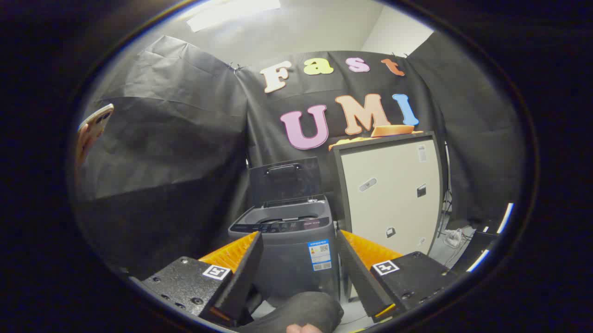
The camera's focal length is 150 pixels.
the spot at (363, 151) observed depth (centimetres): 37.0
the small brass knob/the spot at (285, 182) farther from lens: Not in frame.
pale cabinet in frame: True.
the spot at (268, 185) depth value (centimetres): 70.8
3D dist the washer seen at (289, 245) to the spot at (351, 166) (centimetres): 30.7
